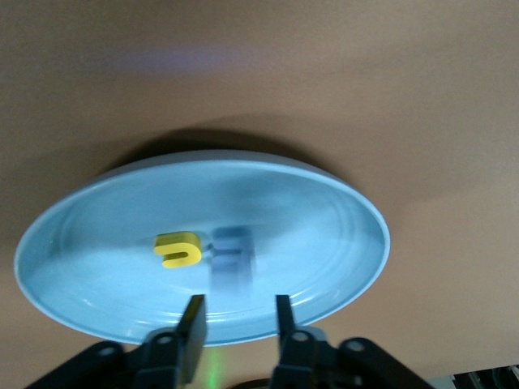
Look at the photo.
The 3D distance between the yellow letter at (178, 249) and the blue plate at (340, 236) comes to 96mm.
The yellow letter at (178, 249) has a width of 25mm.
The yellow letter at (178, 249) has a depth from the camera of 170mm.
